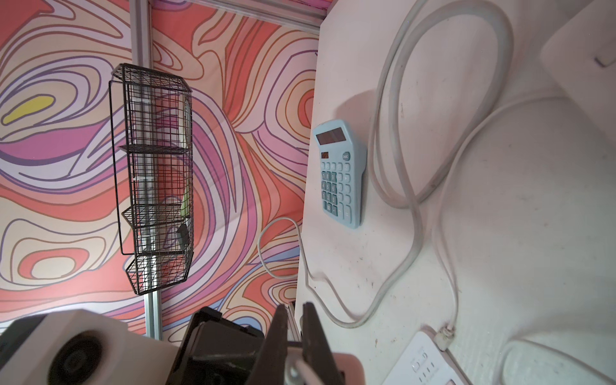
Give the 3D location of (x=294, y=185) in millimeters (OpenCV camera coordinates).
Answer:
(-11, -17, 610)

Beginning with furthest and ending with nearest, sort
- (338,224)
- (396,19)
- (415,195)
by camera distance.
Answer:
(338,224), (396,19), (415,195)

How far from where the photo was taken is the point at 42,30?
409 mm

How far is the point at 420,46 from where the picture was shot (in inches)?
8.60

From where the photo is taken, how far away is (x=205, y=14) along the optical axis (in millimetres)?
470

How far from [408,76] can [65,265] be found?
2.515ft

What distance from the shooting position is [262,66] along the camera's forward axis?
1.712ft

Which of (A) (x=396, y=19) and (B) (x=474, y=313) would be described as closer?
(B) (x=474, y=313)

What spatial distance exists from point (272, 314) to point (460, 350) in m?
0.61

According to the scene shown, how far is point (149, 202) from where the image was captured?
0.49m

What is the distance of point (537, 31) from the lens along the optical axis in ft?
0.43

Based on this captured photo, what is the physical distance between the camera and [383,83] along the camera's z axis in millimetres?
270

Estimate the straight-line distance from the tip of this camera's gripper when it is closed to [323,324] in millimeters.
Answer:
383

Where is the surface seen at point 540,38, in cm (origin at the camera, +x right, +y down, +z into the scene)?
(14.7, -8.6, 13.0)

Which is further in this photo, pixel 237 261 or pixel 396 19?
pixel 237 261

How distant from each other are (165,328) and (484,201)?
0.77 meters

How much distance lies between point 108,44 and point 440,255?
0.66 metres

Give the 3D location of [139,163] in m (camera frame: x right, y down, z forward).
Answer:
(-0.342, -0.058, 0.466)

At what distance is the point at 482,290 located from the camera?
0.15 m

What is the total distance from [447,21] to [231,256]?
61.1 cm

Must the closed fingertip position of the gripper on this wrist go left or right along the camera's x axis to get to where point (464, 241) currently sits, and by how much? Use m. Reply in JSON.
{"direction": "right", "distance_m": 0.131}

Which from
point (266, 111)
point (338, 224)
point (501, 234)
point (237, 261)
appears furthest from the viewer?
point (237, 261)

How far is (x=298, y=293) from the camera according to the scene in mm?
593

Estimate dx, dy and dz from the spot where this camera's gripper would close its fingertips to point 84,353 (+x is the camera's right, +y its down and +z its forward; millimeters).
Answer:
(-99, 19, 4)

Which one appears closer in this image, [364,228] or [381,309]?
[381,309]

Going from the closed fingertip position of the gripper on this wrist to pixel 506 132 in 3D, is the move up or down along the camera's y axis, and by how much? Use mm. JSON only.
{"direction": "up", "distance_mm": 88}

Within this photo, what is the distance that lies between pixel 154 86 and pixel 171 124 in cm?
7.5
